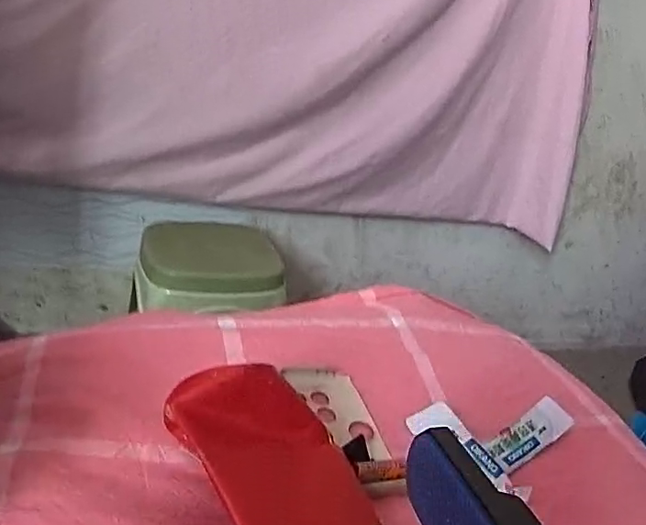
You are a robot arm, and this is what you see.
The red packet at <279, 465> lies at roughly 18.3 centimetres from the camera.
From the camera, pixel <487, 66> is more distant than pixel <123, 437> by 82.8 centimetres.
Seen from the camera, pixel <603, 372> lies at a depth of 140.2 centimetres.
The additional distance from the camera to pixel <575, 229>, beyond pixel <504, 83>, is 24.8 centimetres.
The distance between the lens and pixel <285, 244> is 111.9 centimetres.
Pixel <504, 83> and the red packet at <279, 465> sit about 106.3 centimetres from each other.
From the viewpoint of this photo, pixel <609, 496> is 22.7 centimetres away.
